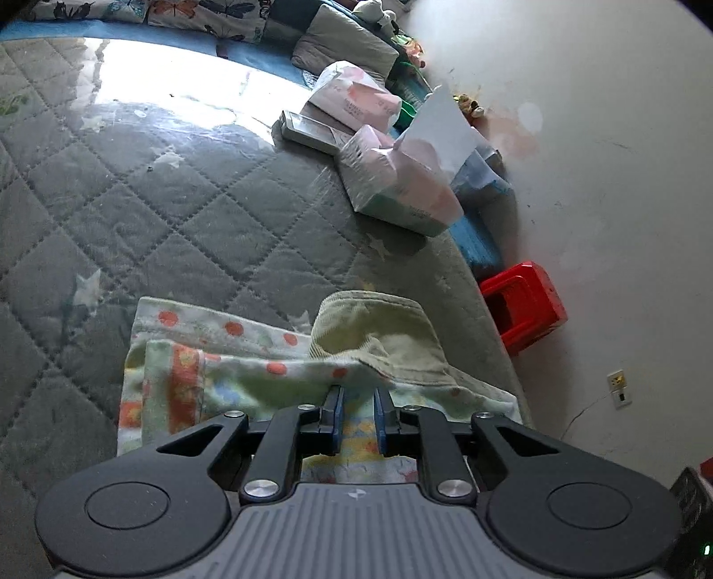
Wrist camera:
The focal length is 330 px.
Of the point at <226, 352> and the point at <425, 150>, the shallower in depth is the point at <226, 352>.
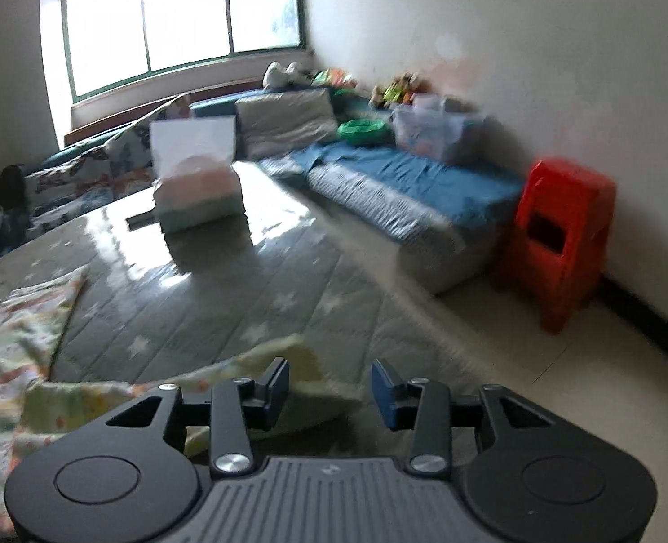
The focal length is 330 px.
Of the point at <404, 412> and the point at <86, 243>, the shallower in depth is the point at <404, 412>.
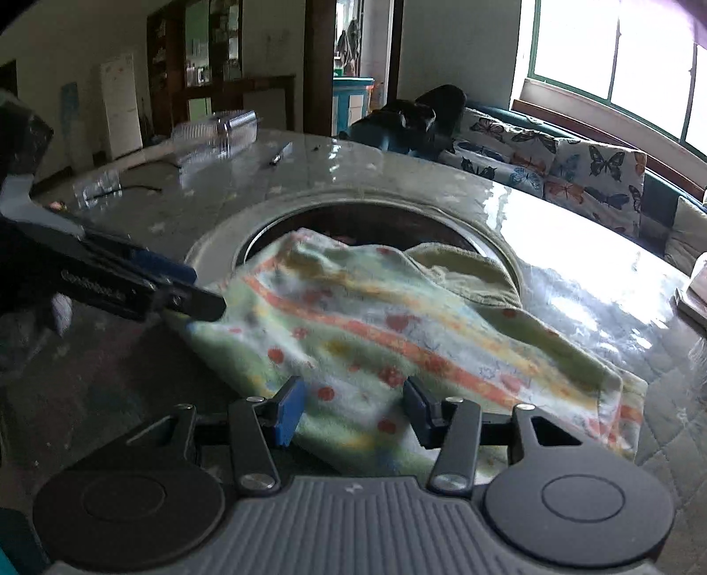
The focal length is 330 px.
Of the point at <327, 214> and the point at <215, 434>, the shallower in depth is the point at <215, 434>.
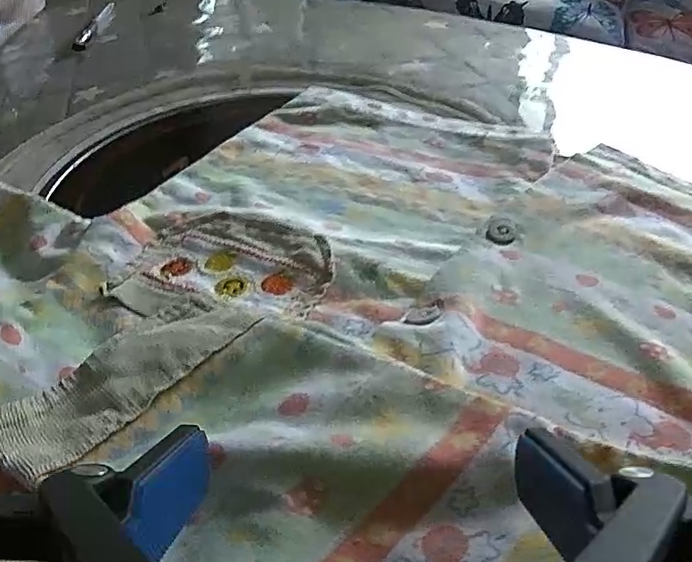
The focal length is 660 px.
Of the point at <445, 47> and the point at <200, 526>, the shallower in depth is the point at <200, 526>.
